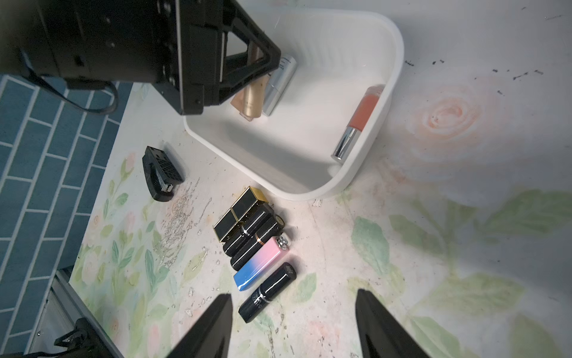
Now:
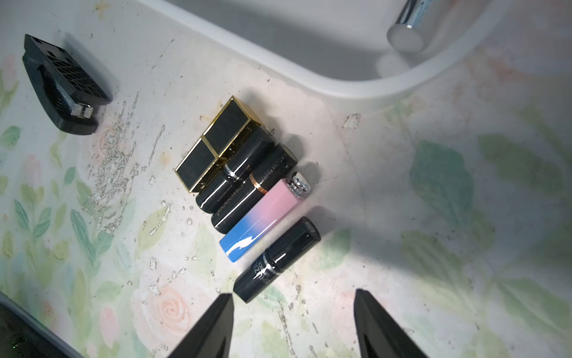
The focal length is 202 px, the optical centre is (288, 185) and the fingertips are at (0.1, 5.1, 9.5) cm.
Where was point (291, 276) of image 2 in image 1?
[278, 306]
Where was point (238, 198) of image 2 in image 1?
[247, 247]
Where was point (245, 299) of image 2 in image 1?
[246, 320]
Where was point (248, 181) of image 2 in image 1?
[254, 237]
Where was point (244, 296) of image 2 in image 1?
[245, 317]
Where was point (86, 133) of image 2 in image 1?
[166, 201]
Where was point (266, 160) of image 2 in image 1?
[265, 224]
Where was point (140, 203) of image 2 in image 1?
[190, 247]
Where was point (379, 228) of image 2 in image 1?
[334, 274]
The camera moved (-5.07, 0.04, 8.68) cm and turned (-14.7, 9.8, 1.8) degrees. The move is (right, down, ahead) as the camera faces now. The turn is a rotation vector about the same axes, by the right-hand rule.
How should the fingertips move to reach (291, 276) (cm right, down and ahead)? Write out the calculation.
Match in image 1: (278, 306)
Lens distortion: small
With the camera's turn undone = (278, 306) rotated by (14.7, -9.8, -1.8) degrees = (248, 246)
Shift in x = 248 - 291 = -43 px
Pixels from centre = 248 - 288 = -40 px
Depth = (focal length * move right - pixels from centre * move ahead) / shift = (202 * (-5.07) - (-40) * 8.68) / (-43) = (-1024.14 - (-347.2)) / (-43) = -676.94 / (-43) = 15.7 cm
Right of the camera ≈ 0.2 cm
Down from the camera ≈ 6.6 cm
From the fingertips = (right, down, depth) - fingertips = (0.2, 6.6, 15.7) - (0.1, 5.1, 9.5) = (0.1, 1.5, 6.2) cm
Would closing now pinch that exact spot? no
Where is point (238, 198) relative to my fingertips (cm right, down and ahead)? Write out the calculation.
Match in image 1: (247, 247)
Lens distortion: small
With the camera's turn undone = (247, 247) rotated by (14.7, -9.8, -1.8) degrees = (213, 197)
Shift in x = 213 - 238 = -25 px
Pixels from centre = 213 - 288 = -75 px
Depth = (focal length * move right - pixels from centre * move ahead) / shift = (202 * (-5.07) - (-75) * 8.68) / (-25) = (-1024.14 - (-651)) / (-25) = -373.14 / (-25) = 14.9 cm
Right of the camera = (x - centre x) * depth / focal length = (238 - 288) * 14.9 / 202 = -3.7 cm
Down from the camera = (y - centre y) * depth / focal length = (198 - 185) * 14.9 / 202 = 1.0 cm
From the fingertips = (right, down, depth) - fingertips = (-3.7, 1.0, 14.9) - (0.1, 5.1, 9.5) = (-3.8, -4.1, 5.4) cm
Would closing now pinch that exact spot? no
